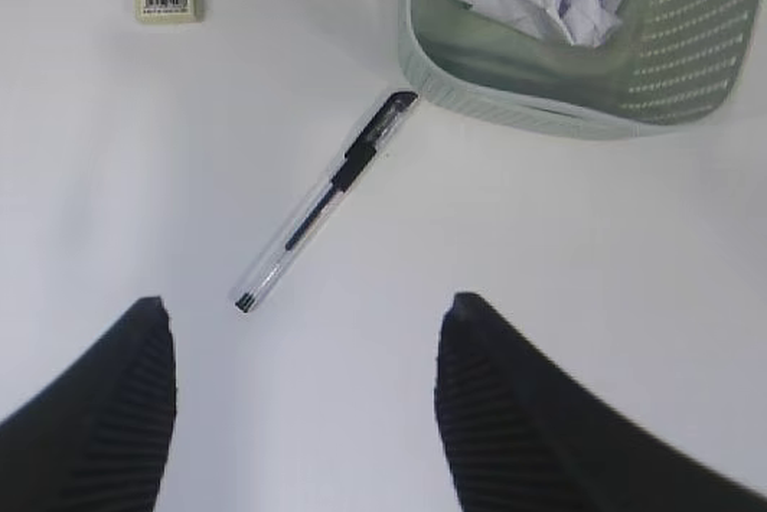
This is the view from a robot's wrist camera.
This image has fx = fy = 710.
The along-axis distance from the fingertips to the basket at pixel 652,65 works out to 11 inches.
Seen from the wrist camera, the basket at pixel 652,65 is offset from the fingertips by 8 inches to the right.
